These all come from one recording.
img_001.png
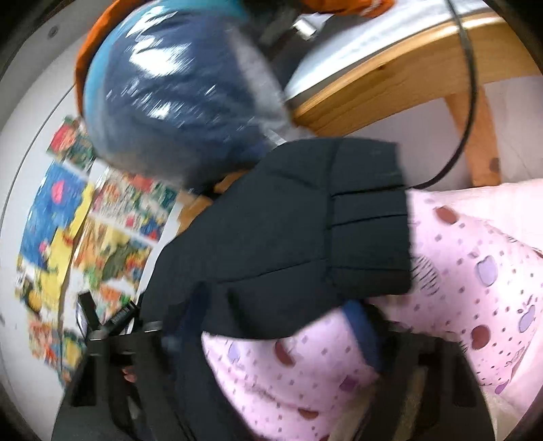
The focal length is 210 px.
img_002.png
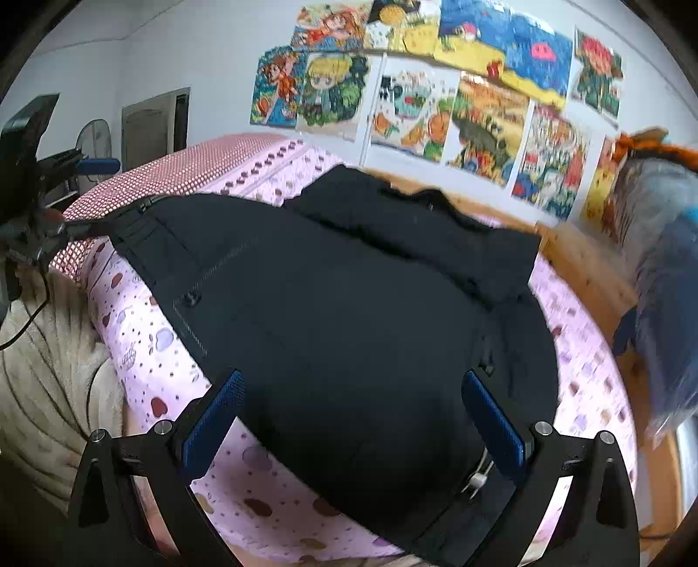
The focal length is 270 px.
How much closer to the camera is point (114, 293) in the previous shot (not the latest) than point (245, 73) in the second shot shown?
13.3 centimeters

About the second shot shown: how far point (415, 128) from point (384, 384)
91.3 centimeters

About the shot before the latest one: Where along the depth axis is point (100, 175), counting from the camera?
68.7 centimeters

